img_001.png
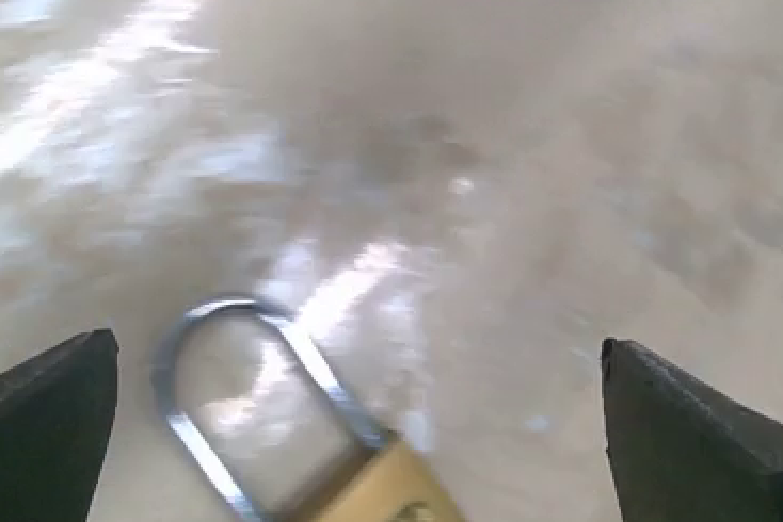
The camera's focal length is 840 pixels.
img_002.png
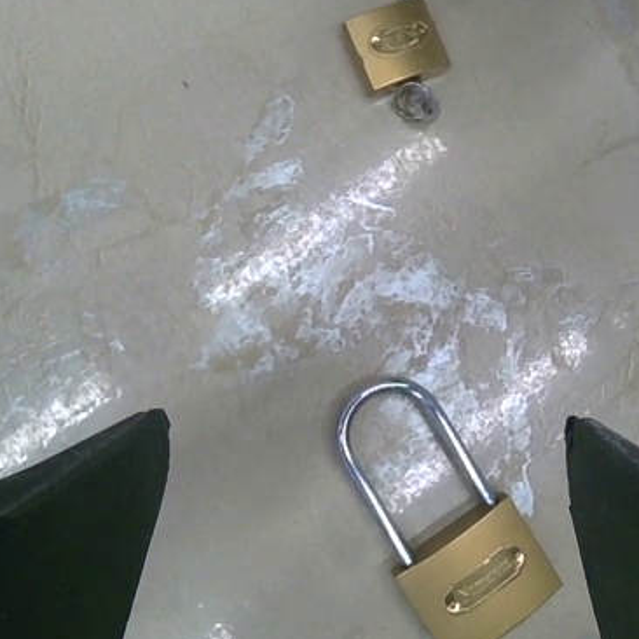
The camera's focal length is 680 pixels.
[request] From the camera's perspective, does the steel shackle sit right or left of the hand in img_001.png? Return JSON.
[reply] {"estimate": "left"}
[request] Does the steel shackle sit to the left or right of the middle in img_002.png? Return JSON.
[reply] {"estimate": "right"}
